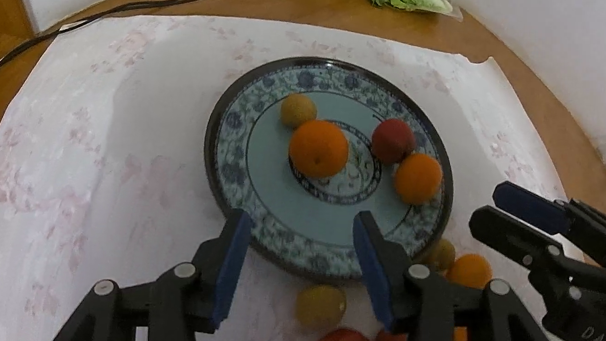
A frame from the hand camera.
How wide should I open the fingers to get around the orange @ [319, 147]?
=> 3.5 centimeters.
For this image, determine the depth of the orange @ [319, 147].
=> 16.2 centimeters.
